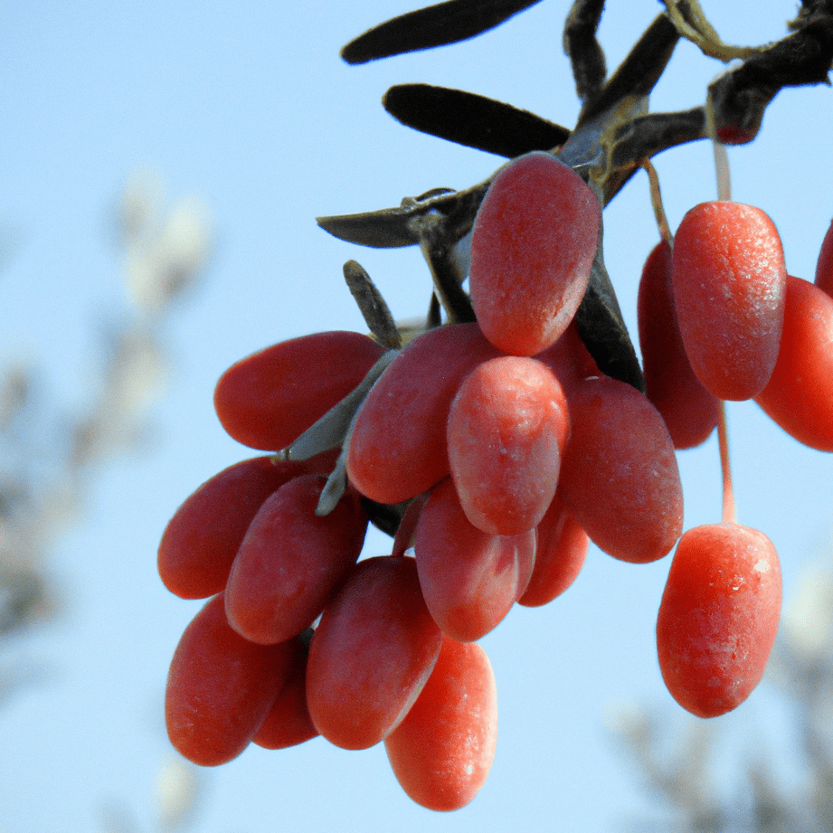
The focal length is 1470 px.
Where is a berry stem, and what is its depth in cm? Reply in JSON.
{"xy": [725, 466], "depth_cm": 13.3}
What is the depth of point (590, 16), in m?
0.147
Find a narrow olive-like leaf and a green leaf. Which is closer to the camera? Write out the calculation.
Narrow olive-like leaf: pixel (608, 325), depth ≈ 12.6 cm
Green leaf: pixel (472, 120), depth ≈ 15.2 cm
Comparison: 12.6 < 15.2
Closer: narrow olive-like leaf
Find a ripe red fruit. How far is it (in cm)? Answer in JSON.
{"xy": [671, 357], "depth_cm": 13.1}
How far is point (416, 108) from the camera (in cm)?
15.1
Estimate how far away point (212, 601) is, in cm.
13.2
